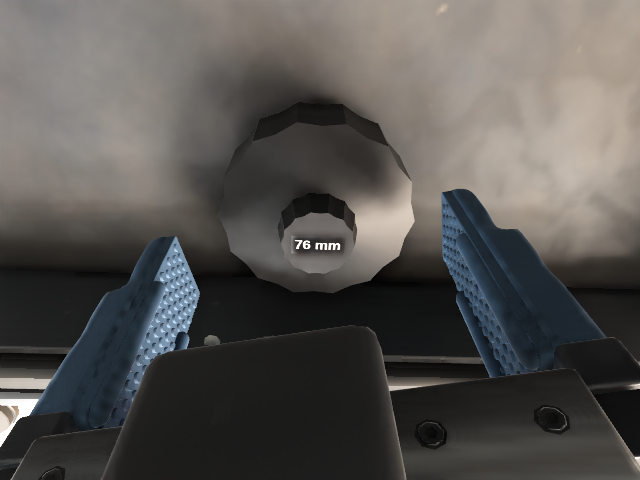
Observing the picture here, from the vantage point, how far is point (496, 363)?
0.365ft

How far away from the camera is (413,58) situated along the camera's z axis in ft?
0.560

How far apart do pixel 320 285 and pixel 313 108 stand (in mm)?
77

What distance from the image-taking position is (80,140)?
0.610 ft

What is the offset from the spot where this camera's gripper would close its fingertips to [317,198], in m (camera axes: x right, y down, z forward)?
(0.002, -0.018, 0.002)

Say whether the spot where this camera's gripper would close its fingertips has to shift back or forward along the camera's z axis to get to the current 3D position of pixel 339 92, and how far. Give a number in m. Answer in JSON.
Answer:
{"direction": "forward", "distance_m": 0.019}

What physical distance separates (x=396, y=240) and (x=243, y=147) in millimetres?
76

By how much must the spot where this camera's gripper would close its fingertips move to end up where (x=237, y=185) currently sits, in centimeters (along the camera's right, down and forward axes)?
(-2.9, -2.3, 0.8)

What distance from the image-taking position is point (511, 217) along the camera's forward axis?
21.1 cm

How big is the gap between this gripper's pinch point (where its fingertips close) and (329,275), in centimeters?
3.3

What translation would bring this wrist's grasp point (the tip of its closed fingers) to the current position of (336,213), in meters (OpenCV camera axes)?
(0.009, -0.012, -0.002)

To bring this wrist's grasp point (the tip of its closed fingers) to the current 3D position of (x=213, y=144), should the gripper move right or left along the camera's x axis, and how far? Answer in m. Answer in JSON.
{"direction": "left", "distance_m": 0.044}

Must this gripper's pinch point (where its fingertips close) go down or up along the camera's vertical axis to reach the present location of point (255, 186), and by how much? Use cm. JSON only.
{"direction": "up", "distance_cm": 2.3}

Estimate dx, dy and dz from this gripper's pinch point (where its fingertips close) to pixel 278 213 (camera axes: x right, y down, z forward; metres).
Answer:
(-0.013, -0.013, 0.009)

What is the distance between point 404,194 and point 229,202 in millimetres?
70

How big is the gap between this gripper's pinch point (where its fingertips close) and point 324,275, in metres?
0.033

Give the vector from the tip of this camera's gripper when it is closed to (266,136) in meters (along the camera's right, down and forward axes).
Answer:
(-0.017, -0.041, 0.000)

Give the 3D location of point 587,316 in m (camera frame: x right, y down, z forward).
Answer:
(0.057, 0.016, 0.090)

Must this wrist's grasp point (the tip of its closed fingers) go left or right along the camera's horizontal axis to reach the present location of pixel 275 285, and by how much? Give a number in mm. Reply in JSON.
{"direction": "left", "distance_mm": 20}

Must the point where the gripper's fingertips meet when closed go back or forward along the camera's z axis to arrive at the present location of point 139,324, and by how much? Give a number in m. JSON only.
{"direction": "back", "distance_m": 0.043}
